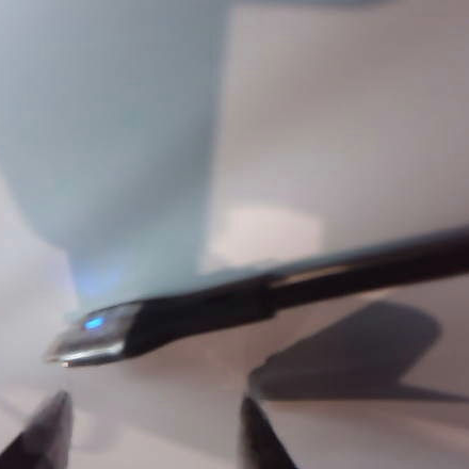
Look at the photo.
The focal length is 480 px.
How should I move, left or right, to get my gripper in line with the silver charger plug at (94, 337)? Left!
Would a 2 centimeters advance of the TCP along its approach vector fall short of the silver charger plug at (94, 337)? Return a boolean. false
